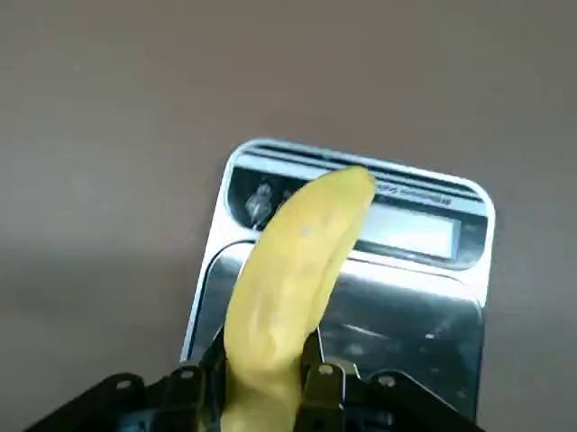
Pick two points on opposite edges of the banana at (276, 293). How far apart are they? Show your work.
Physical size ~ 3.8 cm
Edges: (237, 280), (323, 310)
Apparent size = sqrt((323 - 237)**2 + (310 - 280)**2) = 91 px
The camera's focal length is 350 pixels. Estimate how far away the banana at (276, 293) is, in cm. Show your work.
Distance = focal length * physical size / apparent size = 350 * 3.8 / 91 = 14.6 cm
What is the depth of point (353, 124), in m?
0.227
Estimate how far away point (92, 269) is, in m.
0.211
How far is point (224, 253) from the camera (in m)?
0.195
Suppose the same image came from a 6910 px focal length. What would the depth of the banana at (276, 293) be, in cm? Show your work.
Distance = focal length * physical size / apparent size = 6910 * 3.8 / 91 = 288.5 cm
